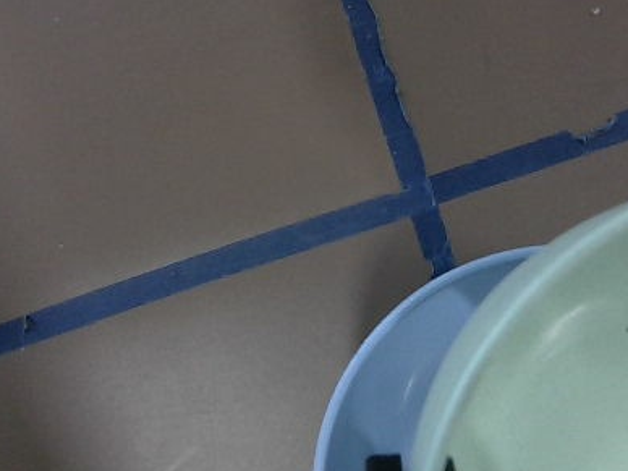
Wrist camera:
The spot at pixel (84, 133) appears at a camera distance of 25 cm.
From the lens, the spot at pixel (227, 343) is about 26 cm away.
The nearer to the camera, of the spot at pixel (120, 34) and the spot at pixel (489, 352), is the spot at pixel (489, 352).
Measured from the camera, the spot at pixel (355, 125) is 25 cm away.
A straight line from the spot at pixel (227, 343) to the spot at pixel (355, 125) would be 9 cm long.
The spot at pixel (81, 214) is at a depth of 26 cm.
Measured in 3D, the distance from the spot at pixel (81, 214) to the spot at pixel (489, 352) is 15 cm.
